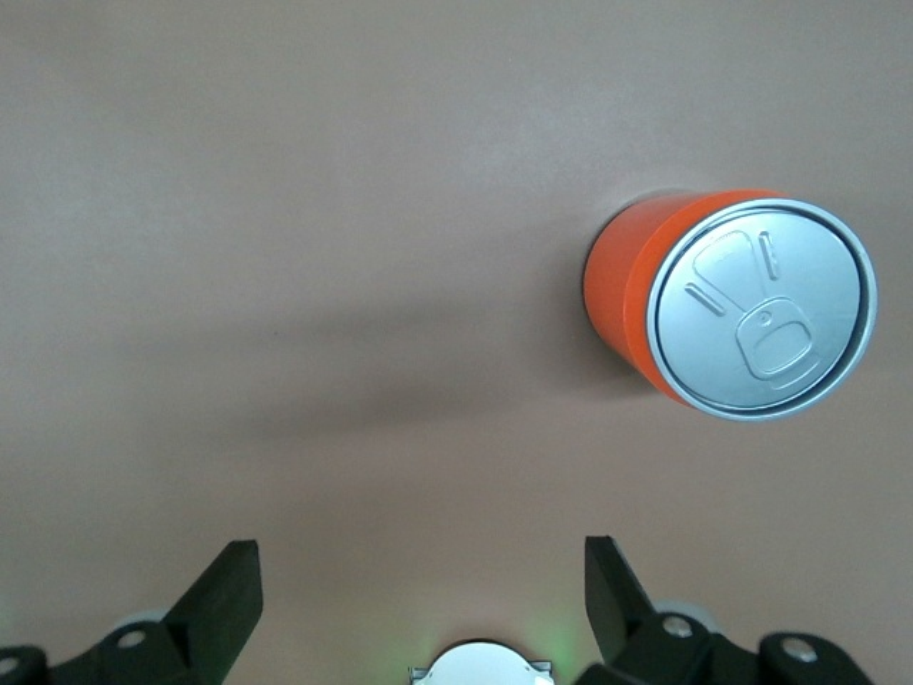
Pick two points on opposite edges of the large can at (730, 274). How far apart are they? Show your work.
Physical size ≈ 17.1 cm
Endpoints: (730, 190), (730, 418)
Size in the image = 418 - 190 = 228 px
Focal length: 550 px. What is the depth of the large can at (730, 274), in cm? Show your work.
Distance from the camera = focal length · physical size / size in the image = 550 · 17.1 / 228 = 41.2 cm
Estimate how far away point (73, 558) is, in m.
0.71
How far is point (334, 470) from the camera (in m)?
0.66
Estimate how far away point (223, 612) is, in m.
0.13
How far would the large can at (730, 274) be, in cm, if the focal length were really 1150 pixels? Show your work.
Distance from the camera = focal length · physical size / size in the image = 1150 · 17.1 / 228 = 86.2 cm
